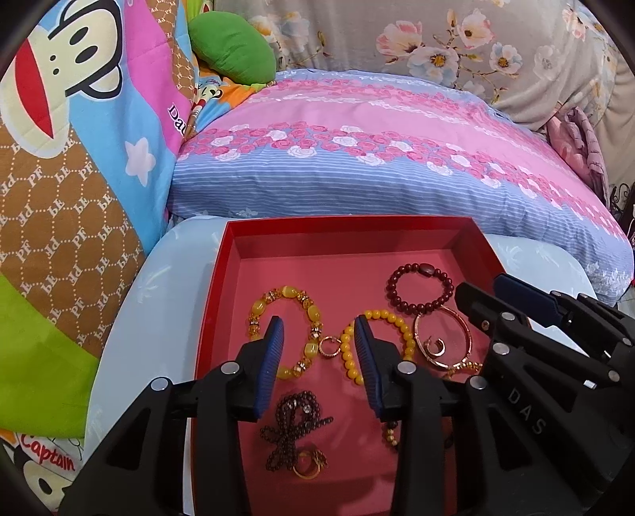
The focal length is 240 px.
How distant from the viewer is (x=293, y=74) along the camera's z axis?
71.4 cm

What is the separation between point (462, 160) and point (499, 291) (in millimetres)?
301

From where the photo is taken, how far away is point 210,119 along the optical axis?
1.295 ft

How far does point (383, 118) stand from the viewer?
1.389 ft

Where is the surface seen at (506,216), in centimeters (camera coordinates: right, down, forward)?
(28.0, -6.2, 28.0)

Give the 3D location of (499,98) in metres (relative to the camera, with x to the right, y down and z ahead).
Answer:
(0.814, -0.715, 0.686)

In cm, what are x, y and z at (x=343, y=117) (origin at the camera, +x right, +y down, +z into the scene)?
(4.8, -26.7, 40.8)

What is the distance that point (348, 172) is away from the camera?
28.4 centimetres

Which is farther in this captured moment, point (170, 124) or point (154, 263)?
point (170, 124)

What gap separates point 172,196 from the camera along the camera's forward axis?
1.030ft

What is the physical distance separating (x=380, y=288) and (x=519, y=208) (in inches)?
10.94

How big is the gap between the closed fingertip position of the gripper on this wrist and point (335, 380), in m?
0.065

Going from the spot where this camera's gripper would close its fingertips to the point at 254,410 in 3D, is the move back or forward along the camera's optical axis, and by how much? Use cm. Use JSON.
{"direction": "back", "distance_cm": 6.8}

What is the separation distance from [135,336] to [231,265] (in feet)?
0.393

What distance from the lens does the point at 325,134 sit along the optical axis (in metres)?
0.349

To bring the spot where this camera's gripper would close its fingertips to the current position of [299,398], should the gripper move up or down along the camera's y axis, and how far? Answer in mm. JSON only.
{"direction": "down", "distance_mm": 62}

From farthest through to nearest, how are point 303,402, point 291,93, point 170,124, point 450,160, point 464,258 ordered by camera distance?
point 291,93, point 450,160, point 170,124, point 464,258, point 303,402

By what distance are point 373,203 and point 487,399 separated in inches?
10.68

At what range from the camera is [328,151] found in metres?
0.309

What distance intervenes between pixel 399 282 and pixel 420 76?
987mm

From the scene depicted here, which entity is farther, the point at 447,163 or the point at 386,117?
the point at 386,117

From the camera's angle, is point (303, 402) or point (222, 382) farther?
point (303, 402)

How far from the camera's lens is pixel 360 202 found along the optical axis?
29.9cm

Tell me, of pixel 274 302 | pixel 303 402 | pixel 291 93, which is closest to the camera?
pixel 303 402

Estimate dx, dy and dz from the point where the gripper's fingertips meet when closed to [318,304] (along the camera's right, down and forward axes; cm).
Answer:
(0.1, 0.5, 7.4)

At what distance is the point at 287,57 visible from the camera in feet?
2.351

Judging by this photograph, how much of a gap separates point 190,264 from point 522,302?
0.940ft
